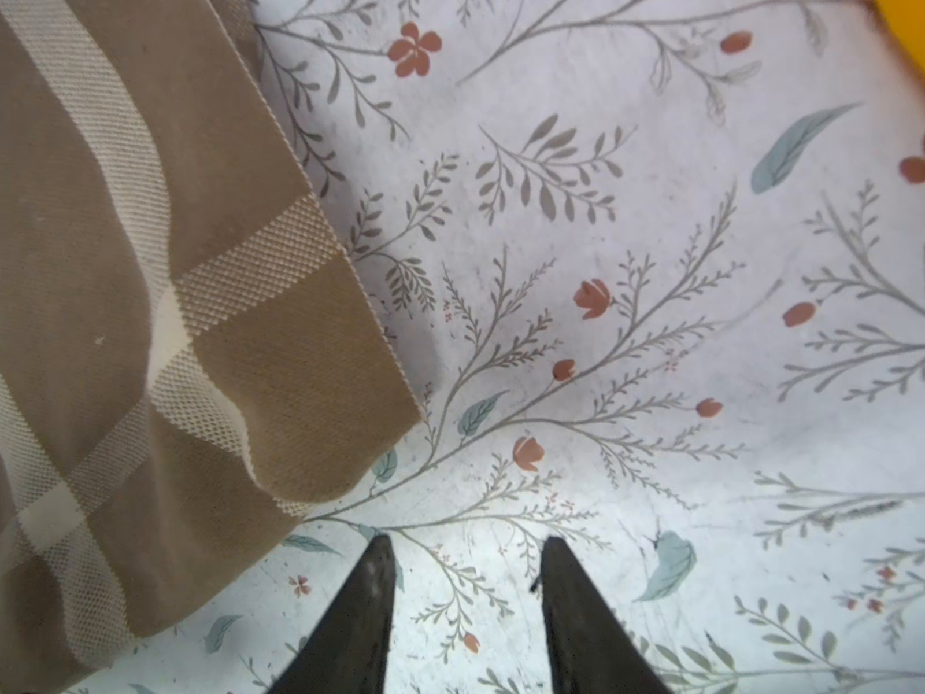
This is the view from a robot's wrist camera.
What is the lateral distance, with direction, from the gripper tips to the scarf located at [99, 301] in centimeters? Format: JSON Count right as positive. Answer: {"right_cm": -15.1}
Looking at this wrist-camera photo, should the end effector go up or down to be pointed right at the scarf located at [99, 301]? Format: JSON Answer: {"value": "up"}
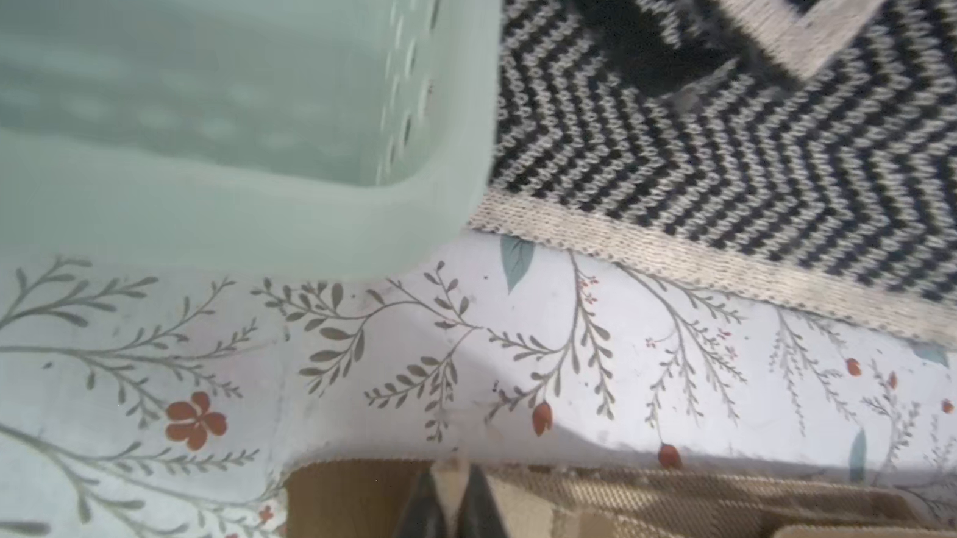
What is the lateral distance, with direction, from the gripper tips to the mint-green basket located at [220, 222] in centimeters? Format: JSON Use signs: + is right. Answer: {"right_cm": -2.7}
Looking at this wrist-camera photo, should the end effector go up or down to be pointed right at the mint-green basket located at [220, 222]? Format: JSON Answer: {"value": "up"}
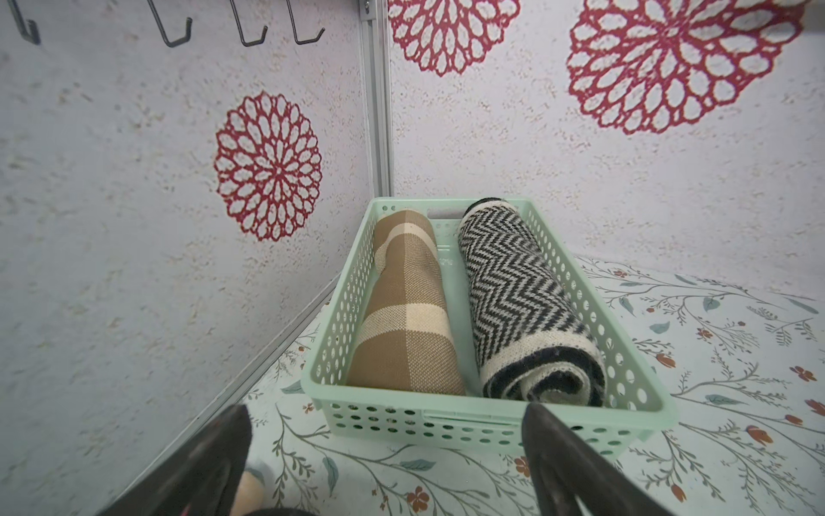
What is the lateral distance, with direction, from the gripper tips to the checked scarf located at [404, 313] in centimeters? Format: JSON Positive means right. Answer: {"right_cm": 1.0}
